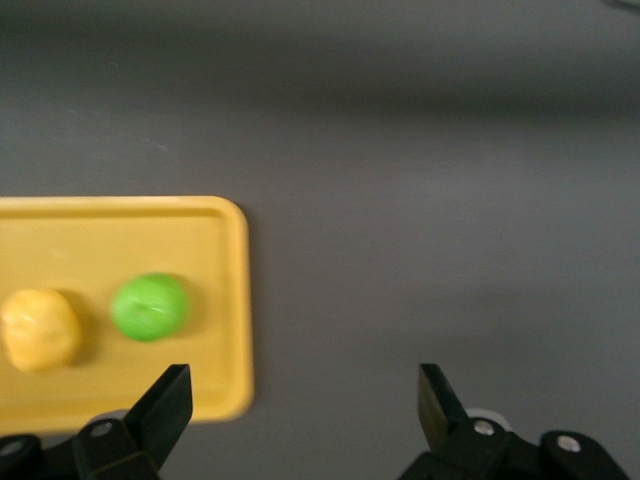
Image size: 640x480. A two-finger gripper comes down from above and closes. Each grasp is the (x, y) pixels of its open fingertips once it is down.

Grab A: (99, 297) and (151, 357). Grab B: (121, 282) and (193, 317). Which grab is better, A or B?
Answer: B

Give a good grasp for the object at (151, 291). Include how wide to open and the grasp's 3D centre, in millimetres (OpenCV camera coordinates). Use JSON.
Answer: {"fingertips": [[128, 275], [179, 335]], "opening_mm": 90, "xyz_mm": [-193, 74, 443]}

